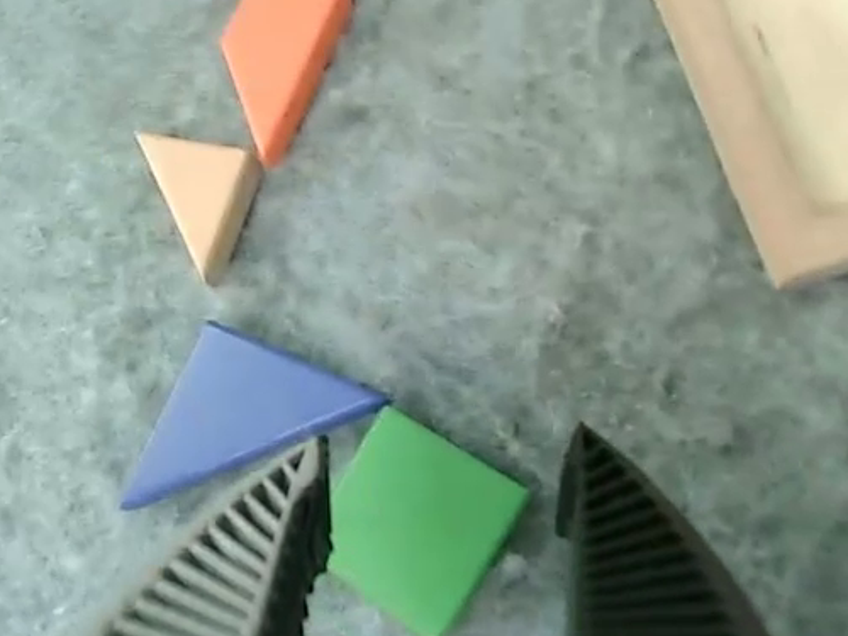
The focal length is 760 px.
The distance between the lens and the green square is 14.9 centimeters.
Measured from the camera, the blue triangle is 16.7 centimeters away.
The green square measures 3.3 centimeters across.
